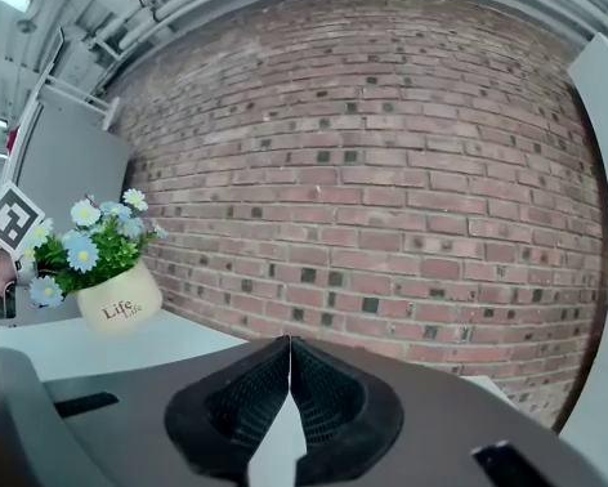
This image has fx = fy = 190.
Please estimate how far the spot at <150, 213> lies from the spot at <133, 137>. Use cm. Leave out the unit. 59.3
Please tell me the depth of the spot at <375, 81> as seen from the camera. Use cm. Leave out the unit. 51.8
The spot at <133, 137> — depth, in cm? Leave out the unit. 83.4
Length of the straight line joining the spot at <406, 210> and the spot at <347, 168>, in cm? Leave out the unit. 20.2
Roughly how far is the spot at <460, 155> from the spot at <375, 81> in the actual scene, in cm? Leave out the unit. 35.5
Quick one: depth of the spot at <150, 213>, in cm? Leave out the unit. 73.4
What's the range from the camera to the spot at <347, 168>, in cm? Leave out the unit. 53.4
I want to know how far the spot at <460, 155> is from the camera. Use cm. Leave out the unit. 45.3
